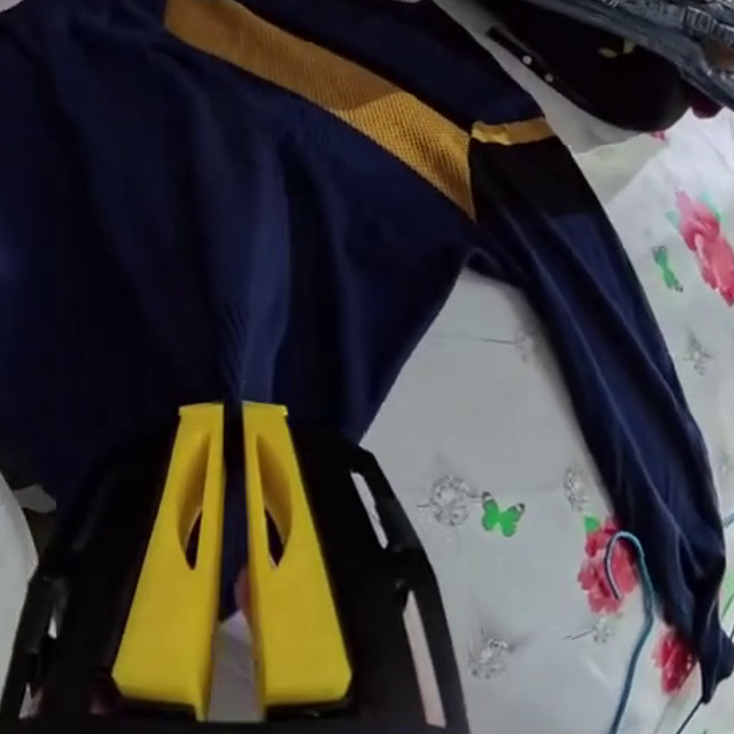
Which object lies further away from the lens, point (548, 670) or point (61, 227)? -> point (548, 670)
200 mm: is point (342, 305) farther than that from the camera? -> yes
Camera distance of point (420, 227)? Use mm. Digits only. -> 328
